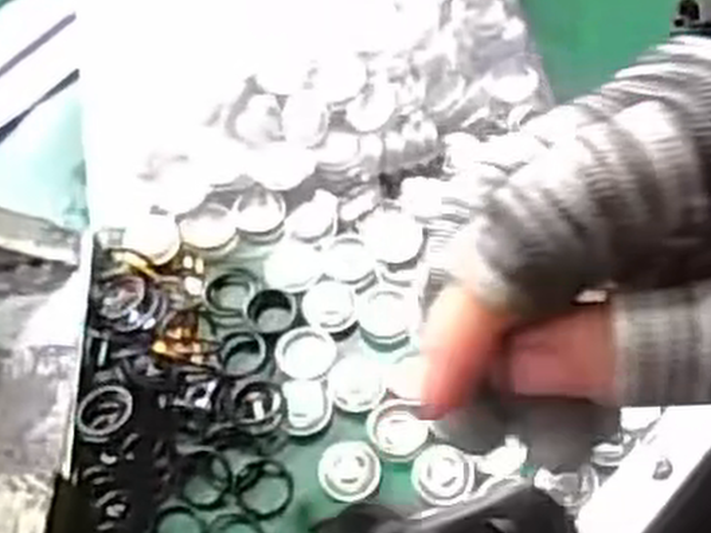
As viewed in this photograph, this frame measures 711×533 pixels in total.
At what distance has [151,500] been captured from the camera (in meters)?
0.323

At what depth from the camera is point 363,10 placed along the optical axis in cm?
38.9

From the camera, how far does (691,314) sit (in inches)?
7.36

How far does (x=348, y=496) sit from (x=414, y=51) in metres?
0.161

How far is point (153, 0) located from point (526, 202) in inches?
10.36

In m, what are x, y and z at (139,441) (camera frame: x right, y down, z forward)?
(-0.066, 0.054, 0.329)

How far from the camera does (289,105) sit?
381mm

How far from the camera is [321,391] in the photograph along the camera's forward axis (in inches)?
13.26

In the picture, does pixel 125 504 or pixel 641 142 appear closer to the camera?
pixel 641 142

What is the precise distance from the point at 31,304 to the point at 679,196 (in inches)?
9.02

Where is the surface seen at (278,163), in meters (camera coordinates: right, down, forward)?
(-0.026, -0.035, 0.373)

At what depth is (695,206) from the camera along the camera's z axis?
183 millimetres

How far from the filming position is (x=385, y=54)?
381 millimetres

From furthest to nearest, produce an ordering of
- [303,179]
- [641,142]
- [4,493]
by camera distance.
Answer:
[303,179] > [4,493] > [641,142]

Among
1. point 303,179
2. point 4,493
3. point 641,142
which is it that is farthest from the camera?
point 303,179

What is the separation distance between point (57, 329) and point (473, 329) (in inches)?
7.52

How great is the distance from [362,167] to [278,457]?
10.5 cm

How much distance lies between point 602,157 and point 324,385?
0.560ft

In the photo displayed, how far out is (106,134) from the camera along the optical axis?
0.387m

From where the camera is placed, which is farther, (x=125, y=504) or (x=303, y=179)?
(x=303, y=179)

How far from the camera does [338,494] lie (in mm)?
320

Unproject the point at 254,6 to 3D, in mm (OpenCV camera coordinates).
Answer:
(-36, -94, 398)
